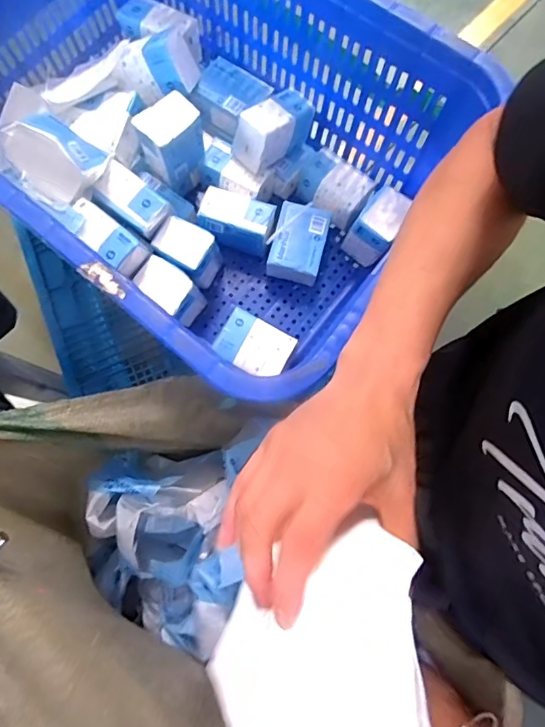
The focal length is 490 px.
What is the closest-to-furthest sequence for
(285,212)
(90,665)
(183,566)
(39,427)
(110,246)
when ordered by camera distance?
(90,665)
(39,427)
(183,566)
(110,246)
(285,212)

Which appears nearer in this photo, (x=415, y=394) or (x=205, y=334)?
(x=415, y=394)

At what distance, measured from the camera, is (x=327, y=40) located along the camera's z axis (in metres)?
0.67

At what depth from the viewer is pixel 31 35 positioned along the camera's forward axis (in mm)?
727

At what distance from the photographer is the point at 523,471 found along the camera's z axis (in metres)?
0.23

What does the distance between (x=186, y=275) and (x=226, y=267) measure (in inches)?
5.36

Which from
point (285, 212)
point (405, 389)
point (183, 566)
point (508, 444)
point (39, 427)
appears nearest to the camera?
point (508, 444)

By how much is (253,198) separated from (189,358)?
0.42 m

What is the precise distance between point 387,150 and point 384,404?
2.014 ft

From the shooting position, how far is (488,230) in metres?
0.32

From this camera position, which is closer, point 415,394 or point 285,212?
point 415,394

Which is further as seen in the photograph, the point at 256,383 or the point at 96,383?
the point at 96,383

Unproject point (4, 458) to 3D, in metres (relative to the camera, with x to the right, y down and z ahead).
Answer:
(-0.280, 0.096, 0.513)

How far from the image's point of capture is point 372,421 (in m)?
0.28

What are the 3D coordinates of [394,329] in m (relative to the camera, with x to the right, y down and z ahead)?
(0.076, -0.023, 0.307)

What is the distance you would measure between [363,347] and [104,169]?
0.59 meters

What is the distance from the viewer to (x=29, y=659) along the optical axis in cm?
38.5

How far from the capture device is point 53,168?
0.69m

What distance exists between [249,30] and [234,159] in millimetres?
192

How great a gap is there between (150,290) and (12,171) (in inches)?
10.44

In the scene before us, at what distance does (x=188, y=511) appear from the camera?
56.4 centimetres

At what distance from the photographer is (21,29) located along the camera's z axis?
711 mm

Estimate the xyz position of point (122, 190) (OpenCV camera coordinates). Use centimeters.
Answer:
(-23.0, -26.8, 72.9)
